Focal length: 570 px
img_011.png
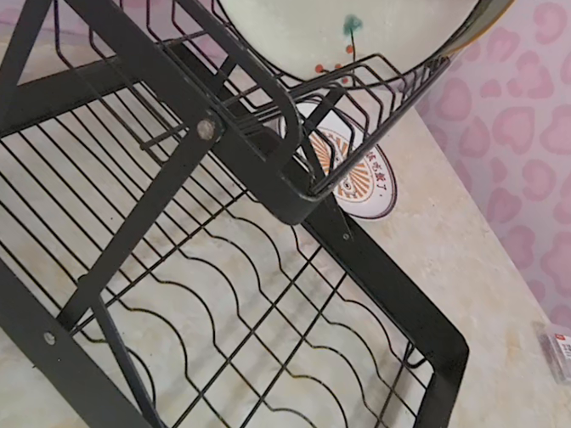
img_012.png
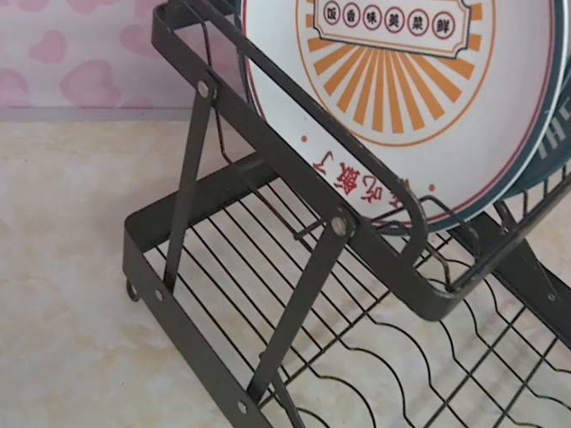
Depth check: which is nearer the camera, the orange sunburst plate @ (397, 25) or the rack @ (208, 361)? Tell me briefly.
The orange sunburst plate, I think.
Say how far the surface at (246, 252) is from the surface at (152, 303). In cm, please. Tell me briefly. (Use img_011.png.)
approx 10.5 centimeters
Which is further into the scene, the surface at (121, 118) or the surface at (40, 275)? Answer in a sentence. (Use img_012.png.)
The surface at (121, 118), it's more distant.
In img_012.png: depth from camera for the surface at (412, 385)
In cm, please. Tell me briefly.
Estimated at 46.1 centimeters.
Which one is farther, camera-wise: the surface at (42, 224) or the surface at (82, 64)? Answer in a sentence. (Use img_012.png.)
I think the surface at (82, 64).
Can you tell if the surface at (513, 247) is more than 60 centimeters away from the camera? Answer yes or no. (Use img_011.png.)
Yes.
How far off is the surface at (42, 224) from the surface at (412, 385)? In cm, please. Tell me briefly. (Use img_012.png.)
Approximately 33.0 centimeters.
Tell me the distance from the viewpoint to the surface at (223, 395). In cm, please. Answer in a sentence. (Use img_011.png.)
The depth is 44.3 centimeters.
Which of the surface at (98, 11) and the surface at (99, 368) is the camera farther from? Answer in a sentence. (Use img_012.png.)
The surface at (98, 11) is further away.
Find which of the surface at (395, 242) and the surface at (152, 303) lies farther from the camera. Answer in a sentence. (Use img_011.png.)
It would be the surface at (395, 242).
